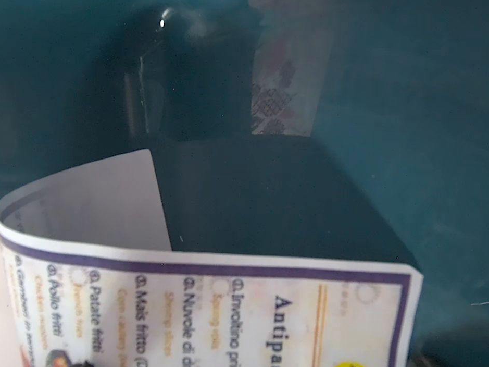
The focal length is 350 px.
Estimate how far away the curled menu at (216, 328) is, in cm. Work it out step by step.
Real size ≈ 11.3 cm
Endpoints: (16, 328), (411, 328)
Size in the image = 411 − 16 = 395 px
Distance = focal length × real size ÷ size in the image = 350 × 11.3 ÷ 395 = 10.0 cm
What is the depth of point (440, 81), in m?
0.076
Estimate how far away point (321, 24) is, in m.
0.092
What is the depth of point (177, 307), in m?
0.093
